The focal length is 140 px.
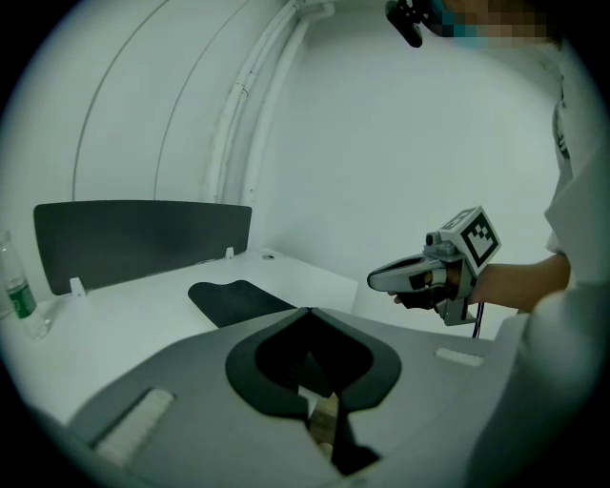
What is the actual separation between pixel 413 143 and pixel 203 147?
3.231ft

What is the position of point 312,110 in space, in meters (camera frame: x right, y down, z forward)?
(0.036, -0.818, 0.705)

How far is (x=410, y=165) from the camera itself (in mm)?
569

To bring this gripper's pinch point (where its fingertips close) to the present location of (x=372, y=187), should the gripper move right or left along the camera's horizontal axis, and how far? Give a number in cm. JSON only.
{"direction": "right", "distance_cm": 32.1}

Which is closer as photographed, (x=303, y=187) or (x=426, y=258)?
(x=426, y=258)

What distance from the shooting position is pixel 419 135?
51.9cm

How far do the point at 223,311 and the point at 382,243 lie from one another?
2.316 ft

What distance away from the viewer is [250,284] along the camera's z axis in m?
0.478

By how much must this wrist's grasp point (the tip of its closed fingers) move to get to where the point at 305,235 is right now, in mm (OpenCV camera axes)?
(-12, -88, 719)

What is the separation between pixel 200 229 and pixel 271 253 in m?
0.430

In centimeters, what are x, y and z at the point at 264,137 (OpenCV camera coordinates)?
(-22.0, -54.9, 64.4)

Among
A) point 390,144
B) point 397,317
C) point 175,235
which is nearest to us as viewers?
point 175,235

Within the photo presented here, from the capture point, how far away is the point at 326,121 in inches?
27.01

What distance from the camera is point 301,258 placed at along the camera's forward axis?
33.62 inches

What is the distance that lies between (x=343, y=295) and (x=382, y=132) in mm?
824

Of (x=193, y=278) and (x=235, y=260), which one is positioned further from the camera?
(x=235, y=260)

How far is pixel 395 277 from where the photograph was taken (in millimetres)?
170

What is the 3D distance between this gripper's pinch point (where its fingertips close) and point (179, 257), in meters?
0.562

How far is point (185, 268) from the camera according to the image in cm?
45.5

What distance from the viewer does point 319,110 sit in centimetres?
68.9

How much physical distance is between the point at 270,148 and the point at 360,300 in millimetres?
1051

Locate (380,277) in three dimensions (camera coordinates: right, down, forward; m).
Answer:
(0.104, 0.050, 0.185)

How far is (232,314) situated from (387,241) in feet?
2.309

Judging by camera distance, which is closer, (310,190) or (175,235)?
(175,235)

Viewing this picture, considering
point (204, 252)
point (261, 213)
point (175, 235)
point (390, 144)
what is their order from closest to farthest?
point (175, 235)
point (204, 252)
point (390, 144)
point (261, 213)

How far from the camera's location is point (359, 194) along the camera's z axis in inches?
26.92

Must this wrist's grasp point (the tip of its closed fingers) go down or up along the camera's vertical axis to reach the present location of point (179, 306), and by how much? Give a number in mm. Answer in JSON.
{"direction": "down", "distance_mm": 117}
